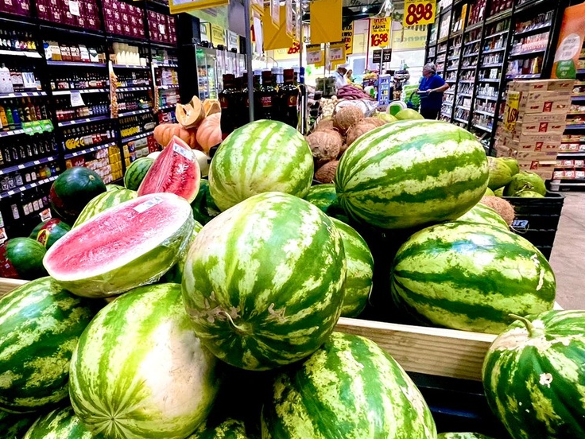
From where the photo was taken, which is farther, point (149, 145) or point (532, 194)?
point (149, 145)

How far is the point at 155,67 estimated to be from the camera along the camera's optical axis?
8018 mm

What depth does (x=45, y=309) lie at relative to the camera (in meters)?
0.78

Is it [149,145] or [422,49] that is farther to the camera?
[422,49]

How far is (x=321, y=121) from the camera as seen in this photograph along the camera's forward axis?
370cm

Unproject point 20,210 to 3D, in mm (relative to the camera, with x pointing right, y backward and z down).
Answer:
(-3818, -4837, -131)

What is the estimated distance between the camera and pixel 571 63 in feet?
20.9

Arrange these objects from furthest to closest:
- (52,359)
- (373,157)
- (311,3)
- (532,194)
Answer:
(311,3), (532,194), (373,157), (52,359)

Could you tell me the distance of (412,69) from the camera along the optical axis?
28213 mm

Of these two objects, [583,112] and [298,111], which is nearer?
[298,111]

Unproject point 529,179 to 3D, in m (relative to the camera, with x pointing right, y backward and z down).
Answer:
(1.61, -3.13, -0.28)

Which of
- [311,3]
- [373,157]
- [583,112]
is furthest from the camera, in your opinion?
[311,3]

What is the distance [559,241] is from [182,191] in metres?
4.95

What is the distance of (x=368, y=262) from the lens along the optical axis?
3.38 ft

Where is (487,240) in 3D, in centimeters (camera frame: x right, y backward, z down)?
(43, -100, 5)

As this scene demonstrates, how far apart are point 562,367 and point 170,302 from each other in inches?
26.1

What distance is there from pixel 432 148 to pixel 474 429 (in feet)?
2.15

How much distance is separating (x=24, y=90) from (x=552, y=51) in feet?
25.7

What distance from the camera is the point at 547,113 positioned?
6296 mm

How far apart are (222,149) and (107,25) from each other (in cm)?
654

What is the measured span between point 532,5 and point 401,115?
6.01 meters

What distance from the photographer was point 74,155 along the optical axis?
5.75 metres

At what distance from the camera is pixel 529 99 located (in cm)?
627
